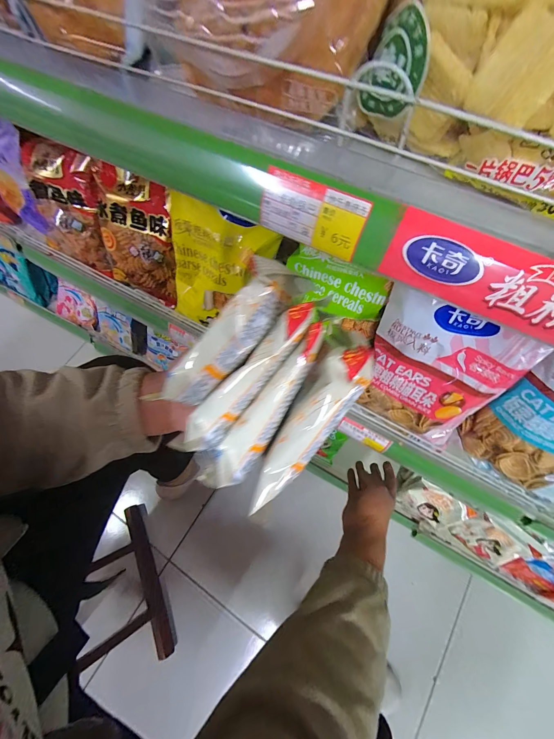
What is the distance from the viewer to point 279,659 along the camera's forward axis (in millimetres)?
266

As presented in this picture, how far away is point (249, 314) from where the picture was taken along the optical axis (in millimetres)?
167

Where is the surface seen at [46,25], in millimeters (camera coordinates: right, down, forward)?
(-155, -232, 196)

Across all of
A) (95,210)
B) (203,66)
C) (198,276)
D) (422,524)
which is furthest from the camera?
(422,524)

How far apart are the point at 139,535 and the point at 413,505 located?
0.619 metres

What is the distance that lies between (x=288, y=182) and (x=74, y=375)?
260mm

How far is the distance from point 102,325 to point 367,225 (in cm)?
75.6

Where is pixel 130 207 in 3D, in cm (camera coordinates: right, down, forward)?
(-19.2, -21.2, 38.1)

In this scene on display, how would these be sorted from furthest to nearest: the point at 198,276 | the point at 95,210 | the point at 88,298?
the point at 88,298 > the point at 95,210 > the point at 198,276

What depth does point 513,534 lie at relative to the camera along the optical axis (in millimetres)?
499

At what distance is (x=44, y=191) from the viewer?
0.419 m

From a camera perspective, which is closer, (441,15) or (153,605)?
(441,15)

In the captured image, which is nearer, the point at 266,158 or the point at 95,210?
the point at 266,158

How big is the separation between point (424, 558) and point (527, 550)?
22.7 cm

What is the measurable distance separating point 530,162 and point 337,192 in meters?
0.089

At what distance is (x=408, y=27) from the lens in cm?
12.8

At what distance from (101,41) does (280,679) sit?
503 mm

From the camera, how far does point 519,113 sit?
12.1 centimetres

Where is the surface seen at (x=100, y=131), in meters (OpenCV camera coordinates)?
(-0.137, -0.185, 0.226)

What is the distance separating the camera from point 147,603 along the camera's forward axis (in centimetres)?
64.6

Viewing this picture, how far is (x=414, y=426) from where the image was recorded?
0.337 meters

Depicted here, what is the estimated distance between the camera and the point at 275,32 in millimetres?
142

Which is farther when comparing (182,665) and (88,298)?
(88,298)
